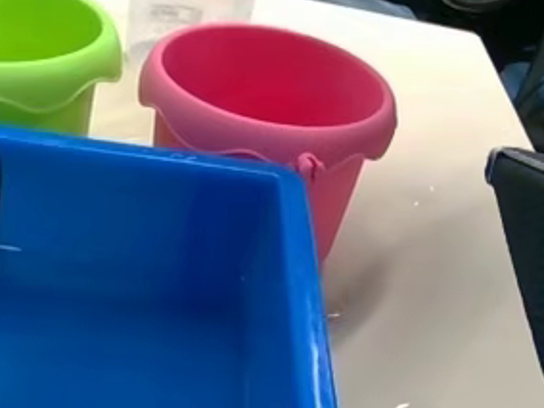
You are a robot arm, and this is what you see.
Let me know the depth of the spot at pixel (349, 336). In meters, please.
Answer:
0.357 m
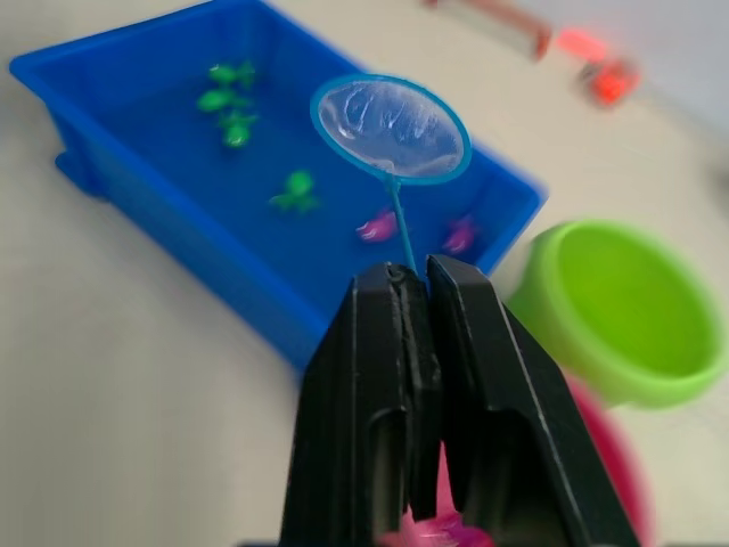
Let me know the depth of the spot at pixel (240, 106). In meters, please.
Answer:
0.376 m
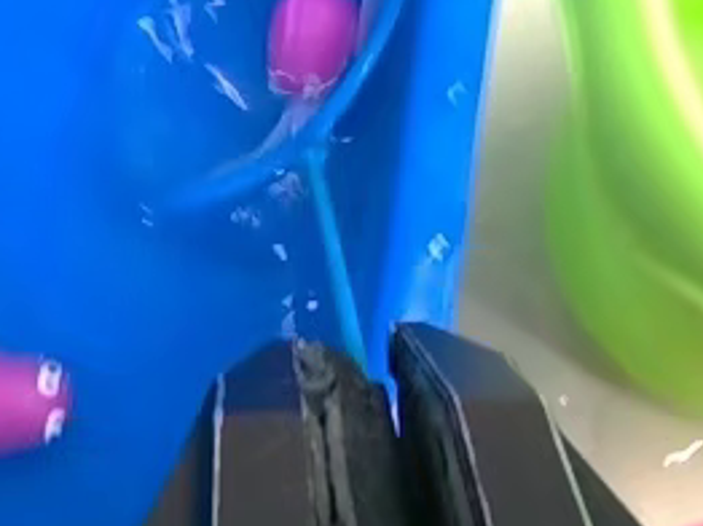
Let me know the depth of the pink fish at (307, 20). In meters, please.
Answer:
0.192 m
